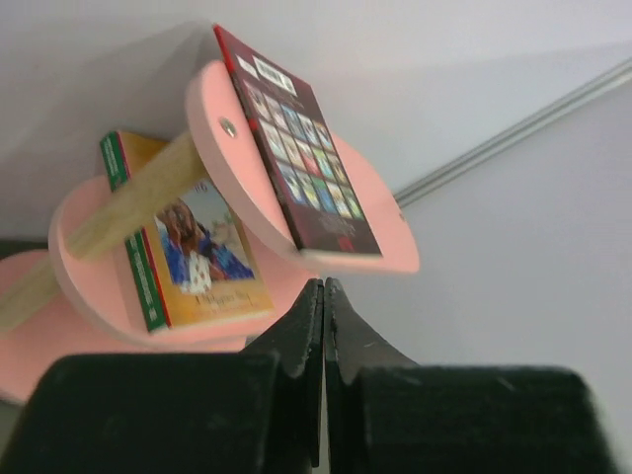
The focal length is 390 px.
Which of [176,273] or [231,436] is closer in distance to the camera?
[231,436]

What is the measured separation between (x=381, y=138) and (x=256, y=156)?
394 mm

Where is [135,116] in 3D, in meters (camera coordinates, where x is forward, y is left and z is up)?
(0.354, 0.171, 0.112)

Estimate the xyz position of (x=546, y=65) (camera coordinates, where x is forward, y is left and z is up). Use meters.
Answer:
(0.602, -0.356, 0.271)

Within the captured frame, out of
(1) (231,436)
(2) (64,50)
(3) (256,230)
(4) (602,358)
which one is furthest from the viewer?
(4) (602,358)

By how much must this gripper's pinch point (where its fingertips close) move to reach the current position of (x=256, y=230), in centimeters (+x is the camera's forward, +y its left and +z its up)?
(8.5, 4.0, 2.3)

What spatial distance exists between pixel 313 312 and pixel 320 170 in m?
0.23

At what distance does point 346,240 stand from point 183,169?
12.8 cm

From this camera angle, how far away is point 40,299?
325 millimetres

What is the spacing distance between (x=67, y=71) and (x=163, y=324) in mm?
204

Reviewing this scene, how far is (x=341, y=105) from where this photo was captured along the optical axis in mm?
473

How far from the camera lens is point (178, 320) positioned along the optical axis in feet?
1.03

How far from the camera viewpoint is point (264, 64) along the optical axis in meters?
0.33

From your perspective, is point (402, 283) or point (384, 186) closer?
point (384, 186)

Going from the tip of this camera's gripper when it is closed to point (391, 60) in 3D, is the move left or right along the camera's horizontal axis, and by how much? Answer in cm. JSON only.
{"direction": "right", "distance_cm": 7.8}

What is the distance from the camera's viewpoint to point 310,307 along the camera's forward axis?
0.11 metres

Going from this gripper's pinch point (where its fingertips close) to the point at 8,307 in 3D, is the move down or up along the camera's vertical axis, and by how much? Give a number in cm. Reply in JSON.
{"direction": "down", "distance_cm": 4.2}

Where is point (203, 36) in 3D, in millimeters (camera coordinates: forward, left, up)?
(300, 92, 158)

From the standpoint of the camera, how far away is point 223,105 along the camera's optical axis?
25.0cm

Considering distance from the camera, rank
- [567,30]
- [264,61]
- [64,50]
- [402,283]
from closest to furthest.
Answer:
[64,50], [264,61], [567,30], [402,283]

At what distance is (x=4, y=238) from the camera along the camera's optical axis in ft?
1.46

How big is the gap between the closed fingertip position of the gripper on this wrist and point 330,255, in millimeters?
117

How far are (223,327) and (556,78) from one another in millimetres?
694

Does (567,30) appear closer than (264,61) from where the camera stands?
No

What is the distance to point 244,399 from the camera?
0.106 ft

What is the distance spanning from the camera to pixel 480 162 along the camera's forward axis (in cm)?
85.7

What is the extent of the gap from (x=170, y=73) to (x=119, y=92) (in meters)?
0.04
